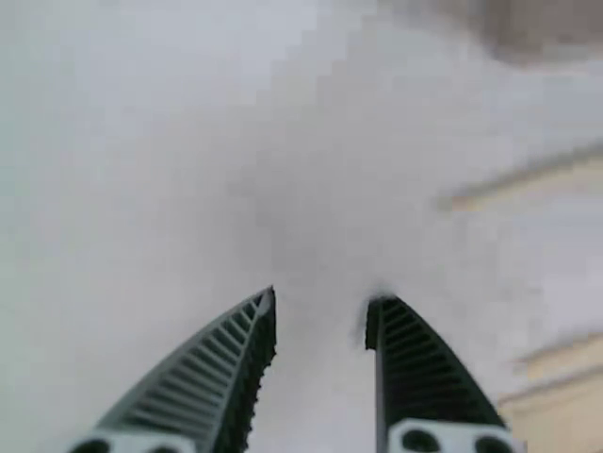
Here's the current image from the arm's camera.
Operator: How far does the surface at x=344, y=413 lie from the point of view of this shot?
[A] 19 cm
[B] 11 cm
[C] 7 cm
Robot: A
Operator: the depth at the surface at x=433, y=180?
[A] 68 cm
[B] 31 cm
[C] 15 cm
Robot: C
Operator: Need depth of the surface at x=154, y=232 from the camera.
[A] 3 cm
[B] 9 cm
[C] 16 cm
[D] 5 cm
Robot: C
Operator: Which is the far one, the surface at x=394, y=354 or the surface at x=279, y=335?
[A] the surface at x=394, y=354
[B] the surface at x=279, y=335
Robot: B
